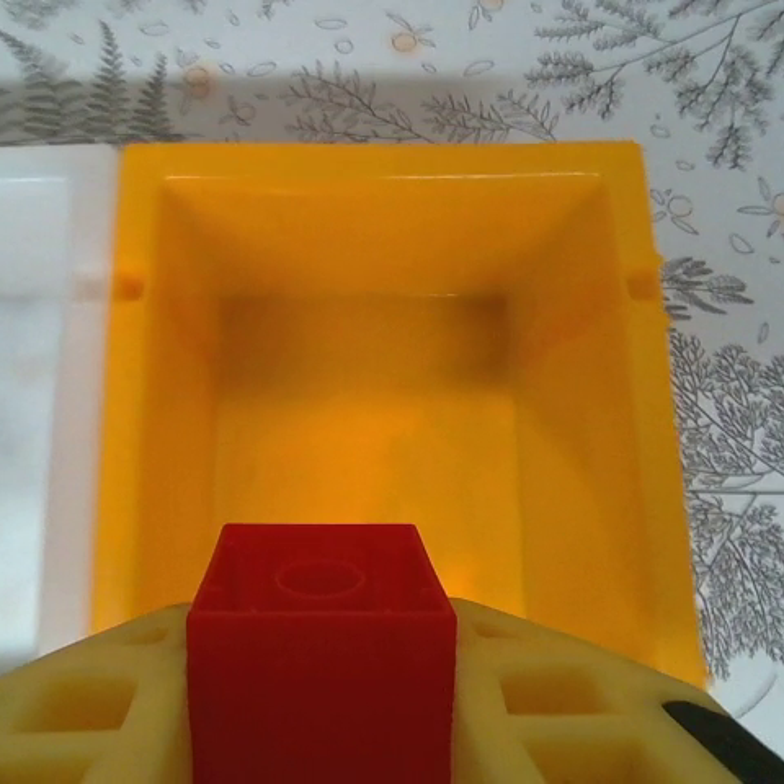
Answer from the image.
Side of the gripper the yellow-orange bin near (149, 409) is on (as seen in the image): left
Horizontally in the image, the yellow-orange bin near (149, 409) is, relative to the red brick near (320, 629), to the left.
The vertical direction in the picture that takes the red brick near (320, 629) to the yellow-orange bin near (149, 409) is up.
